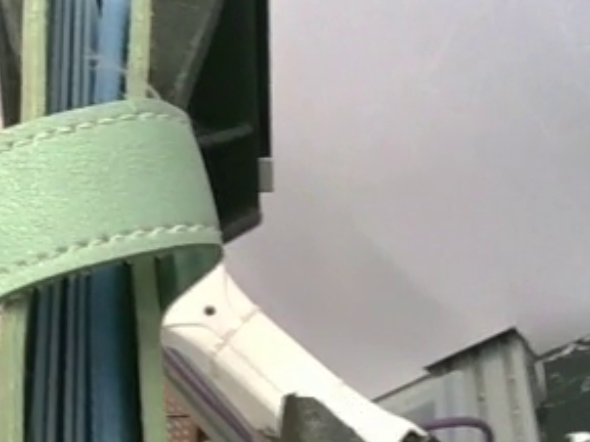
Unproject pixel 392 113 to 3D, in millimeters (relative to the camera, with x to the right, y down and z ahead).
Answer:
(78, -89, 776)

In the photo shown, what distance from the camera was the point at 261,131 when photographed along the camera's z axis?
24.8 centimetres

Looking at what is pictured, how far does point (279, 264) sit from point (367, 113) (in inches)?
6.76

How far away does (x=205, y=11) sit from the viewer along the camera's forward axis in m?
0.20

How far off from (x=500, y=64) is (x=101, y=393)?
0.67 metres

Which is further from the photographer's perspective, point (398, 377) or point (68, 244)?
point (398, 377)

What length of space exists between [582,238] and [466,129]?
0.14 metres

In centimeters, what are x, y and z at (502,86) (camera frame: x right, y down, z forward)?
(16.4, -10.6, 75.7)

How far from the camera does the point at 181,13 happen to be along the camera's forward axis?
194mm

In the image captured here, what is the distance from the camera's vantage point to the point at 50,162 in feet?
0.37

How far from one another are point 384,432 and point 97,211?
18.62 inches

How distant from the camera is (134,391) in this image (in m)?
0.12

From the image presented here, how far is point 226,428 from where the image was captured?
0.93m

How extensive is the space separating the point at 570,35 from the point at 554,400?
11.49 inches

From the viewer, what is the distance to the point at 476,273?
32.95 inches

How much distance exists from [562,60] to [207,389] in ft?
1.51

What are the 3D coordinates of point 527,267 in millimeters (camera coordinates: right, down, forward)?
(205, 43, 828)

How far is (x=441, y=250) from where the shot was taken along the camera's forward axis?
83.0cm

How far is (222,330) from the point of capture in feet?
1.91
